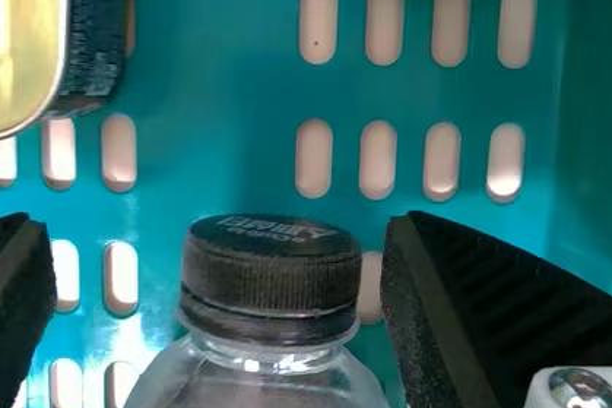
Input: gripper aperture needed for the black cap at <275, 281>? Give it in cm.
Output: 3.8
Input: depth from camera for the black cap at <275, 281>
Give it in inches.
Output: 4.4
